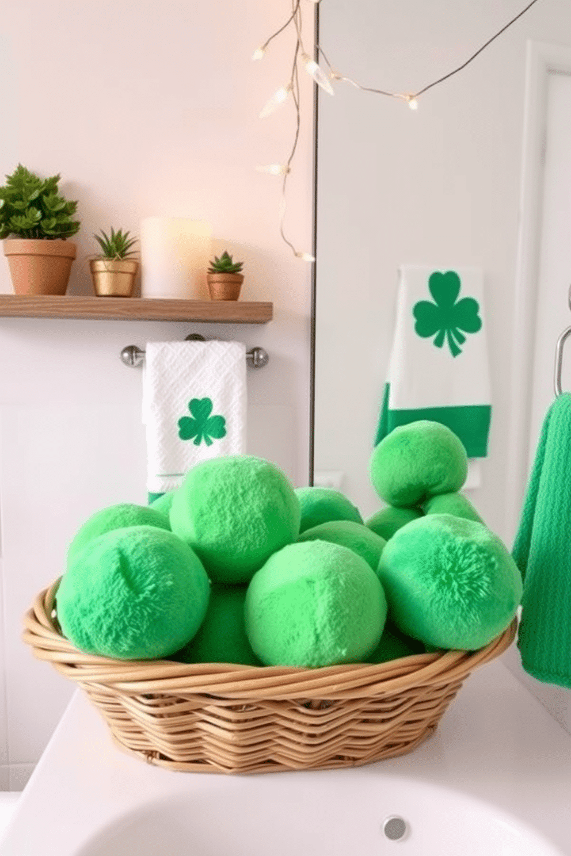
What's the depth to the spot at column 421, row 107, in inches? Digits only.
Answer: 60.7
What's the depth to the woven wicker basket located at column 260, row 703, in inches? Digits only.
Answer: 39.5
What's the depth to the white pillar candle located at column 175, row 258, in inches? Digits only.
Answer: 61.6
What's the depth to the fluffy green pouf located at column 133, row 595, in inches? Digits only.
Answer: 38.7
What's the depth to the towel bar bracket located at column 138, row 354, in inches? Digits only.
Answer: 64.0
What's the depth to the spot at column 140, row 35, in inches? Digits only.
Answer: 62.7
